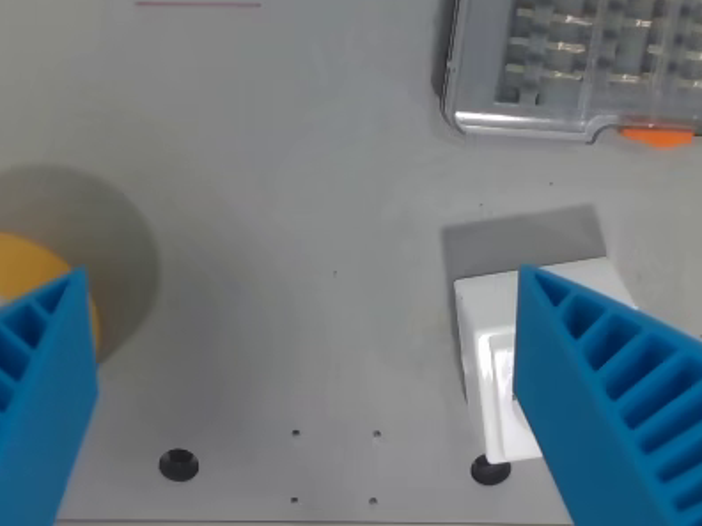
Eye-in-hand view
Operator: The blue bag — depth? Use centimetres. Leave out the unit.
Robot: can't see any blue bag
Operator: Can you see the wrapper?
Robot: no
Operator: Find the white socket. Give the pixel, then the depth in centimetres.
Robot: <493, 358>, 40.5 cm
